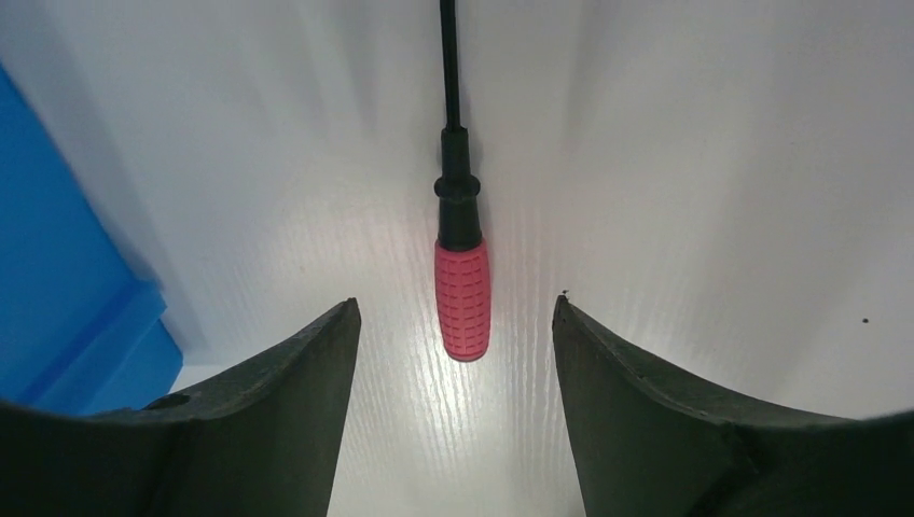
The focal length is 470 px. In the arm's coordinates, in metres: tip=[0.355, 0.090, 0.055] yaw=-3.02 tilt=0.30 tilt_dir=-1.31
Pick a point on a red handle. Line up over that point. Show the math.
Red handle: at (461, 266)
Going straight down, the gripper lands at: (459, 266)
Error right in the image: about 0.001 m
Error up in the image: about 0.000 m
Image right, in the arm's axes = (cos(yaw), sin(yaw)) = (cos(-3.02), sin(-3.02)) = (-0.993, -0.121)
Image up, in the arm's axes = (-sin(yaw), cos(yaw)) = (0.121, -0.993)
Move = error right * image right + error up * image up = 0.001 * (-0.993, -0.121) + 0.000 * (0.121, -0.993) = (-0.001, 0.000) m
Goal = tip + move = (0.355, 0.090) + (-0.001, 0.000) = (0.354, 0.090) m
Distance to move = sqrt((-0.001)^2 + 0.000^2) = 0.001 m
Lined up to begin with (within 0.02 m)? 0.001 < 0.02, so yes
